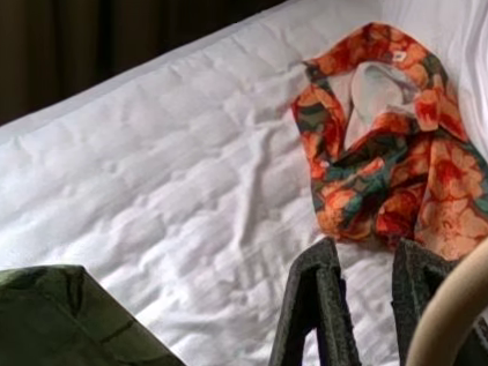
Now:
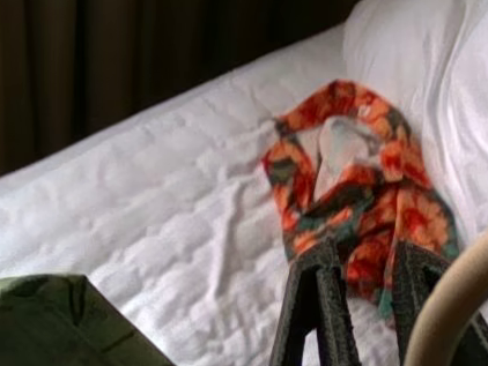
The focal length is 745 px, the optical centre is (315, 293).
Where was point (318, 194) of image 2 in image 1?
[349, 143]
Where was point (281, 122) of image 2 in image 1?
[312, 67]
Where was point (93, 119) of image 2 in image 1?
[118, 58]
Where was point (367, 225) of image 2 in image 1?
[399, 176]
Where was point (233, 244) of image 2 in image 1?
[259, 192]
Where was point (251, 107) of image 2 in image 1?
[282, 50]
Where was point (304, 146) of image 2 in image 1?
[336, 91]
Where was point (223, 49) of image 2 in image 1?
out of view
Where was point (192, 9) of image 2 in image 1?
out of view
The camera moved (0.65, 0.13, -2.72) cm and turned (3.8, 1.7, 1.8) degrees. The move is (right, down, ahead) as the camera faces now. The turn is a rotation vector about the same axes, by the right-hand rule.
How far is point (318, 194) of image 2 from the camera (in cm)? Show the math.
Same point in image 1: (349, 143)
Lens distortion: small
Corrected for the turn = (349, 143) rotated by (-3.8, -1.7, -1.8) degrees = (323, 193)
Disparity in x = 323 - 318 = 5 px, too small to triangulate
Estimated depth ≈ 110.5 cm
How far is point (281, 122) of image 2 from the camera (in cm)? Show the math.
Same point in image 1: (312, 67)
Lens distortion: small
Corrected for the turn = (312, 67) rotated by (-3.8, -1.7, -1.8) degrees = (284, 120)
Disparity in x = 284 - 281 = 3 px, too small to triangulate
Estimated depth ≈ 120.7 cm
